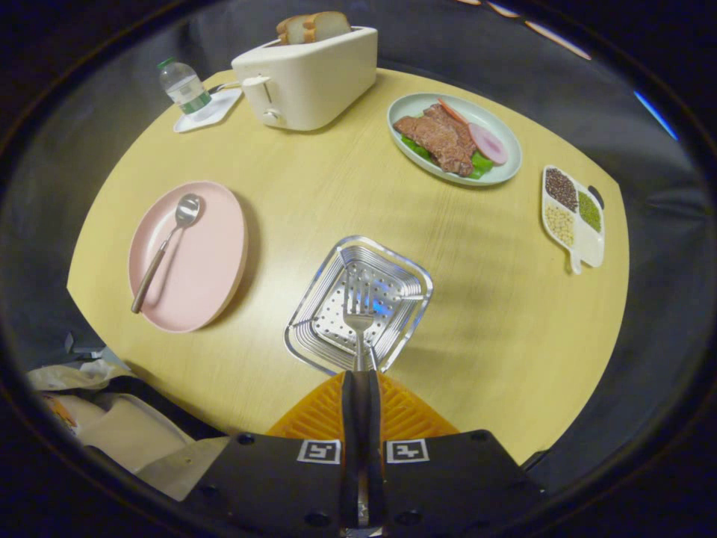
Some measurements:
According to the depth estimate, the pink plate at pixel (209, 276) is 26.9 centimeters from the camera.
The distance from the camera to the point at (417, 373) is 25.6 centimeters.
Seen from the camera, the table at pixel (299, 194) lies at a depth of 28.9 centimeters.
